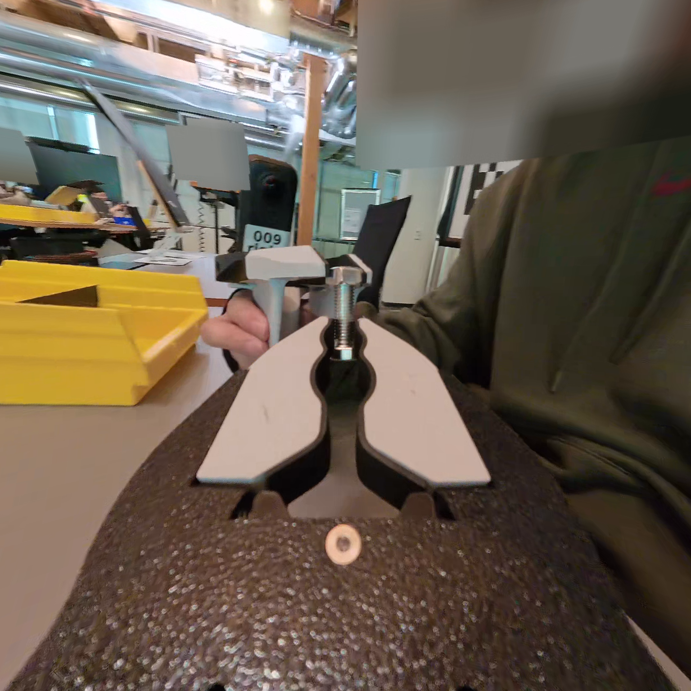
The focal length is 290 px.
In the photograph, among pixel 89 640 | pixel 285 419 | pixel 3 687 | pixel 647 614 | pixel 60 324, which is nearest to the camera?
pixel 89 640

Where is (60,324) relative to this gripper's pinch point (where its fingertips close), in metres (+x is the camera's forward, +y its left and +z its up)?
(0.101, 0.240, 0.007)

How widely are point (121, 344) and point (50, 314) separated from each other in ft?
0.174

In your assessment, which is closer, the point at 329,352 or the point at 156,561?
the point at 156,561

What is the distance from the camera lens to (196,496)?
60mm

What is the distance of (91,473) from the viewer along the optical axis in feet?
0.698

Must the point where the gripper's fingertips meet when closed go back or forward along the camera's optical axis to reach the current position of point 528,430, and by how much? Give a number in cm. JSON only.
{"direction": "forward", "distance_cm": 12.4}

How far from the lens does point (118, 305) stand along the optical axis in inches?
16.90

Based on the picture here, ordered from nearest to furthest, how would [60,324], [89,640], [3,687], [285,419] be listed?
[89,640]
[285,419]
[3,687]
[60,324]

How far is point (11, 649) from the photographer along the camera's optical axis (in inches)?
4.91

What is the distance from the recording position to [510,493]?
0.198 feet

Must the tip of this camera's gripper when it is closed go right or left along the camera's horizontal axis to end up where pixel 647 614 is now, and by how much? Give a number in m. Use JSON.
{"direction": "right", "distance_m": 0.174}

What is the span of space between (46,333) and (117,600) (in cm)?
30.1

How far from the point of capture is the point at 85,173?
179.16 inches

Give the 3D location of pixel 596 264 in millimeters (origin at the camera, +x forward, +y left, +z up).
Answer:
(235, -203, 66)

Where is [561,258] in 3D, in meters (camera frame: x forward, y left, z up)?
(0.253, -0.188, 0.075)

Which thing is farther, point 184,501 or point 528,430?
point 528,430

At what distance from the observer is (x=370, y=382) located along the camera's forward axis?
0.092 meters

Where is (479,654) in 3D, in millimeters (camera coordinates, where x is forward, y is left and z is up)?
(38, -18, -41)

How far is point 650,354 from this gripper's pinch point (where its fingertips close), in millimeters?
221

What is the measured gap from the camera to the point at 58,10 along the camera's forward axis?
3.697 m

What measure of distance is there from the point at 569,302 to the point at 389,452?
0.265 metres

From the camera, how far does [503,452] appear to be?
6.9 centimetres

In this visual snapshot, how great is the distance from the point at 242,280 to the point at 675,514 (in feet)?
1.027

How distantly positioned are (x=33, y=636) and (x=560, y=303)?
38.9 centimetres

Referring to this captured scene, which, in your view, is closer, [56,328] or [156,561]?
[156,561]
